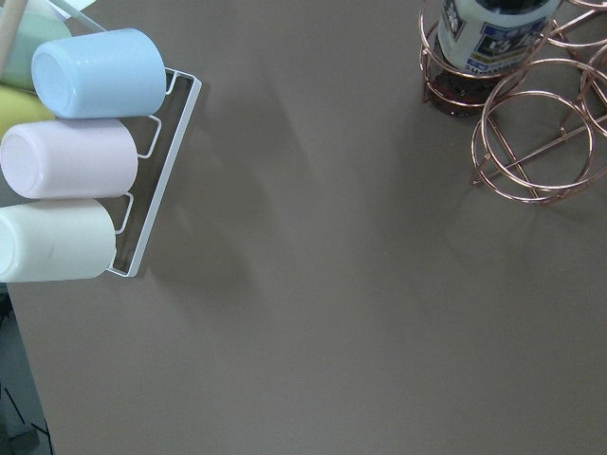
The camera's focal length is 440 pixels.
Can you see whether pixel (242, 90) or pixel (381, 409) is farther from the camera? Pixel (242, 90) is farther.
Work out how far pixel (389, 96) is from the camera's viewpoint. Looks like 42.7 centimetres.
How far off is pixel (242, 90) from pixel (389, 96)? approx 15.5 centimetres
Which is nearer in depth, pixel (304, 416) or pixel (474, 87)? pixel (474, 87)
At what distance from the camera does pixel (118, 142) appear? Depth: 38.2 centimetres.
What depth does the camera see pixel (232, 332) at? Depth: 45.1 centimetres.
